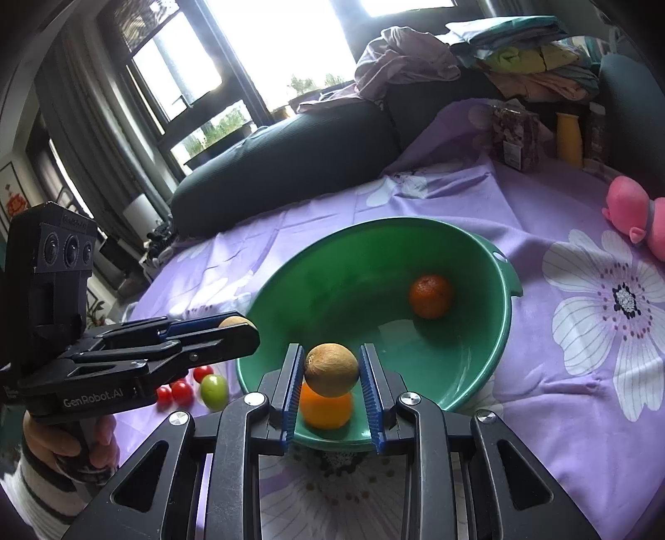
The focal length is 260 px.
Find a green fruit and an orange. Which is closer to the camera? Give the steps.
Green fruit: at (213, 385), depth: about 23.9 cm
Orange: at (430, 295), depth: about 20.8 cm
Compare the depths: 20.8 < 23.9
Closer to the camera: orange
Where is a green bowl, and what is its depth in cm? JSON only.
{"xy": [343, 291], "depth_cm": 28.2}
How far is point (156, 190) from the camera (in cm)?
118.3
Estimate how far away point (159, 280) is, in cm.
63.2
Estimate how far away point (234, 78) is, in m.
0.878
